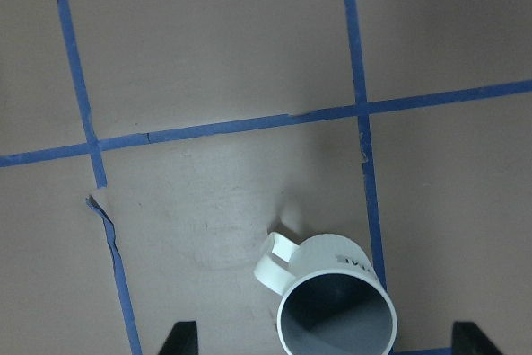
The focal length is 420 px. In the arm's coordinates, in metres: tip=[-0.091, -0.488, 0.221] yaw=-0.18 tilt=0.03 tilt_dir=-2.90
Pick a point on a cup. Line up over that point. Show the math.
Cup: pixel (344, 335)
Where the gripper would land: (311, 215)
Gap right in the image ≈ 0.025 m
Gap up in the image ≈ -0.094 m
Image right, in the arm's axes = (cos(yaw), sin(yaw)) = (cos(-0.18), sin(-0.18)) = (0.984, -0.179)
Image up, in the arm's axes = (-sin(yaw), cos(yaw)) = (0.179, 0.984)
Move = gap right · image right + gap up · image up = 0.025 · (0.984, -0.179) + (-0.094) · (0.179, 0.984) = (0.008, -0.097) m
Target = tip + move = (-0.091, -0.488) + (0.008, -0.097) = (-0.083, -0.585) m
Distance to move = √(0.008² + (-0.097)²) = 0.097 m
Lined up to begin with (within 0.02 m)? 0.097 ≥ 0.02, so no
